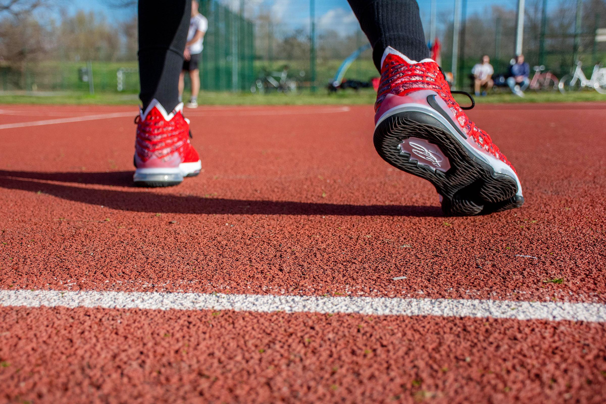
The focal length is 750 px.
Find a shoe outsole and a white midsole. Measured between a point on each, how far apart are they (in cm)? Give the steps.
Shoe outsole: pixel (463, 170), depth ≈ 106.6 cm
White midsole: pixel (456, 135), depth ≈ 102.8 cm
Gap in the image plane ≈ 4.9 cm
Depth gap = 106.6 - 102.8 = 3.8 cm
Straight-line distance = sqrt(gap in the image plane^2 + depth gap^2) = sqrt(4.9^2 + 3.8^2) = 6.2 cm
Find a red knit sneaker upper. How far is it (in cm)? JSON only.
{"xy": [428, 79], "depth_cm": 105.9}
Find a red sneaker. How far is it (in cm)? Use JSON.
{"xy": [439, 139], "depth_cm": 102.4}
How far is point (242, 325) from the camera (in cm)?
79.2
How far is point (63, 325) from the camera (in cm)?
79.5
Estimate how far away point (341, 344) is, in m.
0.760
